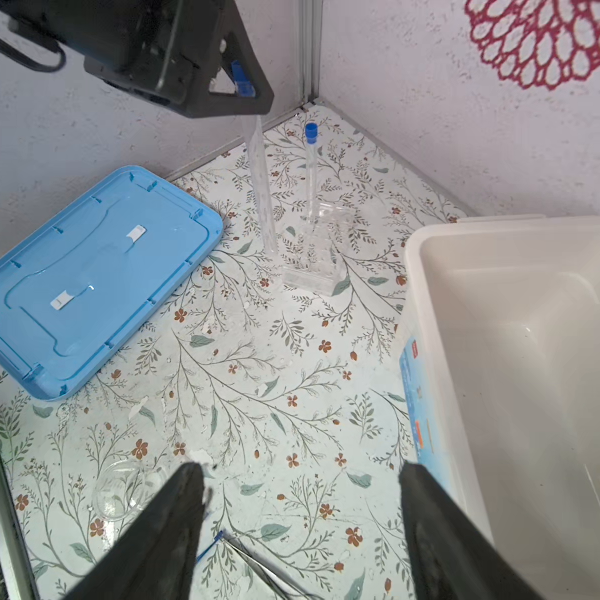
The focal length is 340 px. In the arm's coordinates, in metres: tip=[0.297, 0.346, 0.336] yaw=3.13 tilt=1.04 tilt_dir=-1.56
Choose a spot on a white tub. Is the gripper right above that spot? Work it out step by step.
White tub: pixel (597, 432)
Going straight down, the gripper lands at: (308, 512)
Error right in the picture ≈ 0.310 m
Error up in the picture ≈ 0.066 m
Picture right, in the arm's axes = (cos(yaw), sin(yaw)) = (cos(3.13), sin(3.13)) = (-1.000, 0.012)
Picture up, in the arm's axes = (-sin(yaw), cos(yaw)) = (-0.012, -1.000)
Move = error right × picture right + error up × picture up = 0.310 × (-1.000, 0.012) + 0.066 × (-0.012, -1.000) = (-0.311, -0.062) m
Goal = tip + move = (0.297, 0.346) + (-0.311, -0.062) = (-0.014, 0.284) m
Length of the move = √((-0.311)² + (-0.062)²) = 0.317 m
Lined up (within 0.02 m)? 0.317 ≥ 0.02, so no
